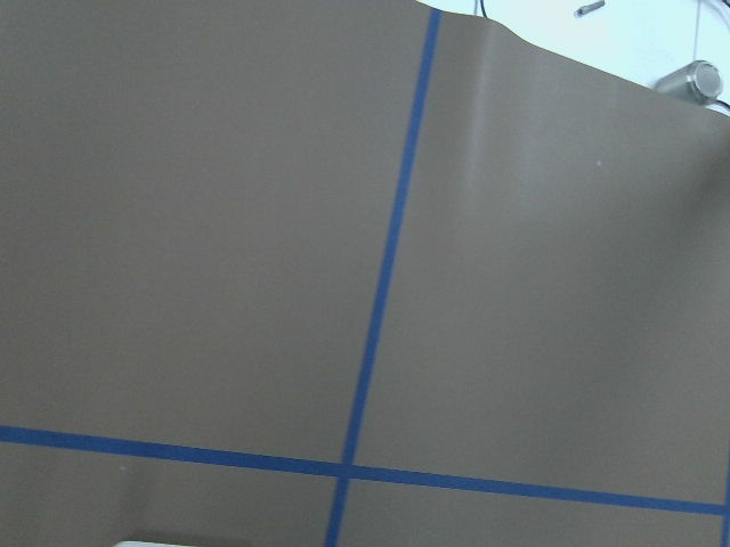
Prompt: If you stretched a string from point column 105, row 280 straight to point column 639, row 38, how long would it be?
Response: Around 24.3in

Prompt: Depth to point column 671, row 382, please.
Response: Around 20.5in

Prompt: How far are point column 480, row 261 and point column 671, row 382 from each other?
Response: Around 9.6in

